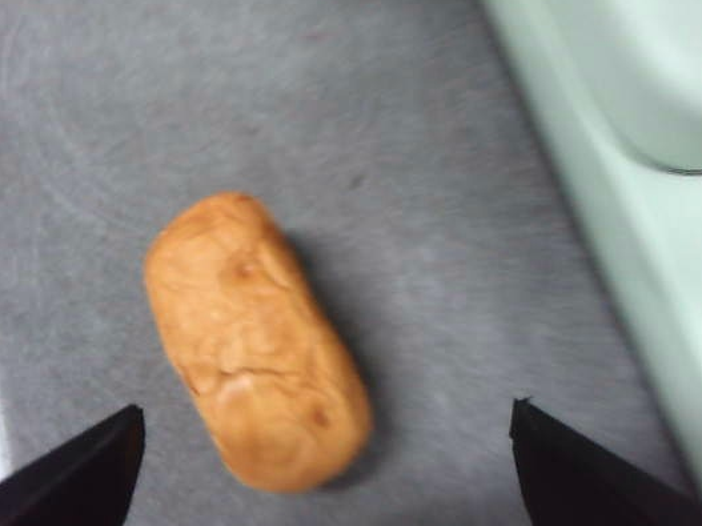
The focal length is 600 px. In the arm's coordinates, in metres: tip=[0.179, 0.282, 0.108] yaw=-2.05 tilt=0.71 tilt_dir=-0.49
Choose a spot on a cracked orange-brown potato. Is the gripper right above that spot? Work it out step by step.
Cracked orange-brown potato: at (257, 341)
Spot straight below the gripper: (326, 441)
Error right in the picture ~ -0.020 m
Error up in the picture ~ 0.026 m
Picture right, in the arm's axes = (cos(yaw), sin(yaw)) = (cos(-2.05), sin(-2.05)) = (-0.461, -0.887)
Picture up, in the arm's axes = (-sin(yaw), cos(yaw)) = (0.887, -0.461)
Move = error right * picture right + error up * picture up = -0.020 * (-0.461, -0.887) + 0.026 * (0.887, -0.461) = (0.032, 0.006) m
Goal = tip + move = (0.179, 0.282) + (0.032, 0.006) = (0.211, 0.288) m
Distance to move = sqrt(0.032**2 + 0.006**2) = 0.033 m
Lined up (within 0.02 m)? 0.033 >= 0.02, so no
